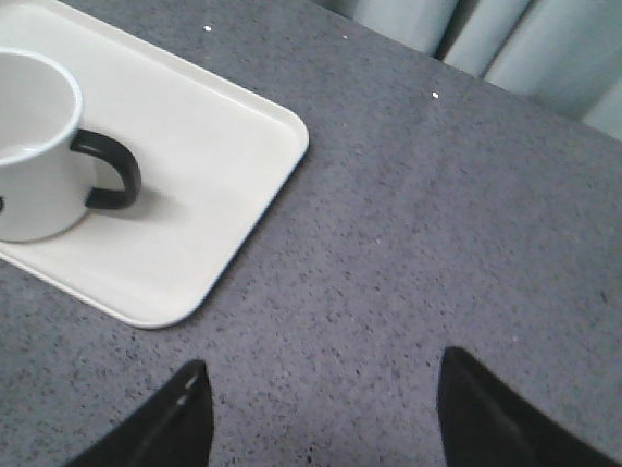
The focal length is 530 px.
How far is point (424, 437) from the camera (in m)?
0.334
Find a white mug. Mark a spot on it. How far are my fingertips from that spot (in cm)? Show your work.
Where the fingertips would meet: pixel (330, 394), depth ≈ 11.7 cm
White mug: pixel (35, 184), depth ≈ 31.2 cm
Forward = object depth − fingertip depth = 31.2 − 11.7 = 19.5 cm
Right of the fingertips ≈ -17.1 cm
Down from the fingertips ≈ -7.0 cm
Distance = √(forward² + right² + down²) = √(19.5² + (-17.1)² + (-7.0)²) = 26.9 cm
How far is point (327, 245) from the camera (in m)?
0.399
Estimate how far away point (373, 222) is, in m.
0.417
